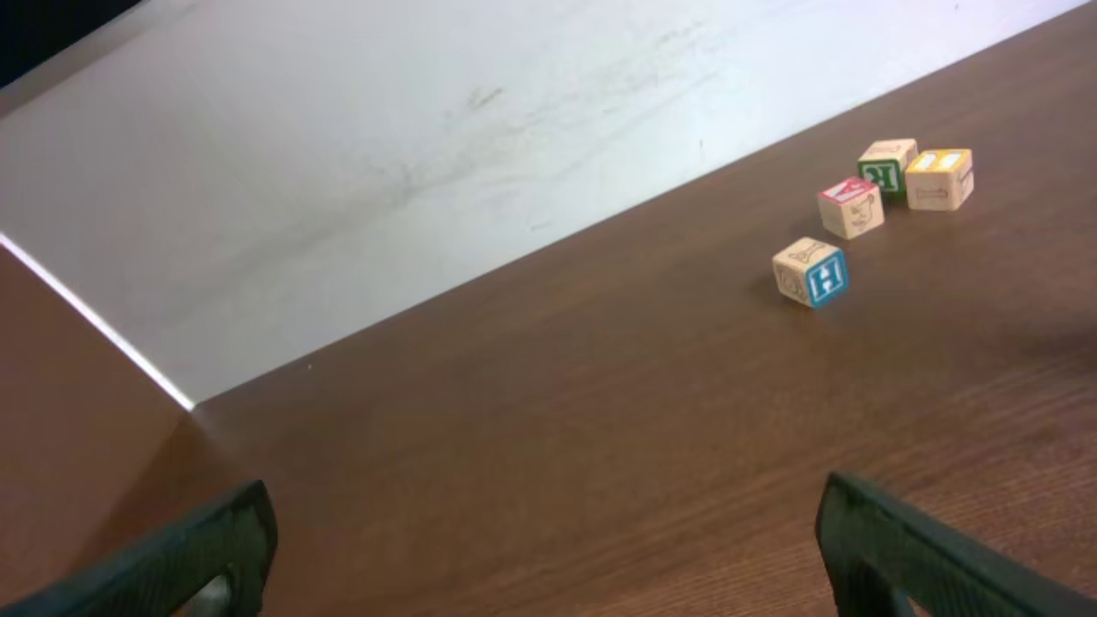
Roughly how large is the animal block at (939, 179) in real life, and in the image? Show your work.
True size ≈ 4.1 cm
Edges: (939, 149), (939, 209)
Apparent size = 209 - 149 = 60 px
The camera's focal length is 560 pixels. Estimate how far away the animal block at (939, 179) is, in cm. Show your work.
Depth = focal length * true size / apparent size = 560 * 4.1 / 60 = 38.3 cm
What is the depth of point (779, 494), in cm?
26.6
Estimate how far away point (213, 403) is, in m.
0.691
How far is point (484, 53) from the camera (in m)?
0.527
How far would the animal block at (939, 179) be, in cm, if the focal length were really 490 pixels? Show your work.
Depth = focal length * true size / apparent size = 490 * 4.1 / 60 = 33.5 cm
